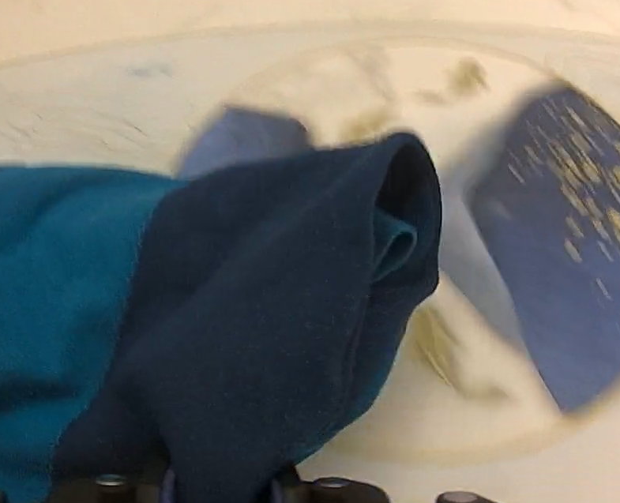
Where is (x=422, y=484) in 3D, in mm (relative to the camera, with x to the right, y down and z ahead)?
(40, 77, 184)

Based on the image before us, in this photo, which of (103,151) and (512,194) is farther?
(103,151)

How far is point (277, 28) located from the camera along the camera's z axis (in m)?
0.371

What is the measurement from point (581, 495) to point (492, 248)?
10.8cm

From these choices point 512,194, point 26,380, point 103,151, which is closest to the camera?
point 26,380

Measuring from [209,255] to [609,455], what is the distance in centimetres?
15.5

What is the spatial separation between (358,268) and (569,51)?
0.261 m

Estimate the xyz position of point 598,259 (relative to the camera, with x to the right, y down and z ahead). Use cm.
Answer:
(12.5, 0.0, 23.2)

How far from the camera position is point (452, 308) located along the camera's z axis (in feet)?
0.734

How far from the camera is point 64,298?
0.193 metres

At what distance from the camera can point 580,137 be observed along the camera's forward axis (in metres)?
0.278

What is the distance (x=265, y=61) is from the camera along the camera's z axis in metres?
0.348

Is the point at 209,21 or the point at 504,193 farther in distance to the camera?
the point at 209,21

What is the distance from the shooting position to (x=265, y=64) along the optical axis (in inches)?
13.65

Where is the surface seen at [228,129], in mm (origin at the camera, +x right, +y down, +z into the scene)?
(-43, -67, 312)

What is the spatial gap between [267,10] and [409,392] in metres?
0.292

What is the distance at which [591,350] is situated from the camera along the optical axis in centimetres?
20.7

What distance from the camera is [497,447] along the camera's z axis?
0.621 feet

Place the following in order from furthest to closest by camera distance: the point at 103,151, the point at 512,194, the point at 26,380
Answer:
the point at 103,151, the point at 512,194, the point at 26,380

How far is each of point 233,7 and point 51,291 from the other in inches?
11.12

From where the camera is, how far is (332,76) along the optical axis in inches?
12.99

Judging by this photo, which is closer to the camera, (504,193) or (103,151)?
(504,193)

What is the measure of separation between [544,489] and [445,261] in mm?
100
